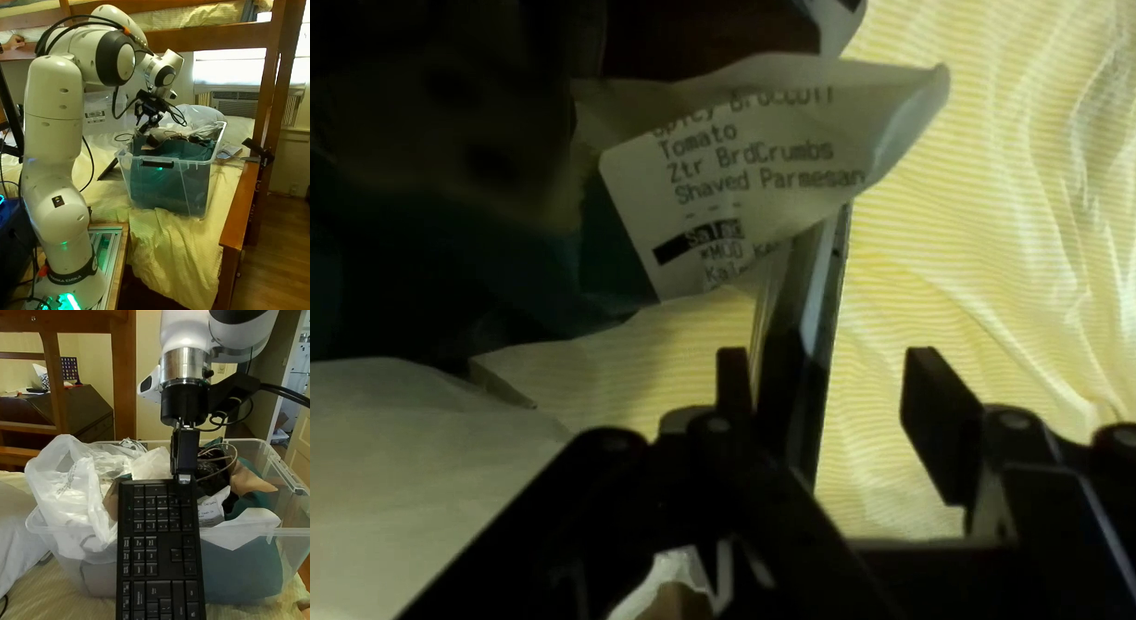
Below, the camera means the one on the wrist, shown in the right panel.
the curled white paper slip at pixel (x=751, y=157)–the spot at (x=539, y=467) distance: 88 millimeters
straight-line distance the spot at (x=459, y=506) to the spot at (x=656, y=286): 68 millimeters
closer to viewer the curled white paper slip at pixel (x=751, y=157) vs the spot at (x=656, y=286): The curled white paper slip at pixel (x=751, y=157)
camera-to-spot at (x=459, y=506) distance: 152 millimeters
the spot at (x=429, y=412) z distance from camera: 153 millimeters
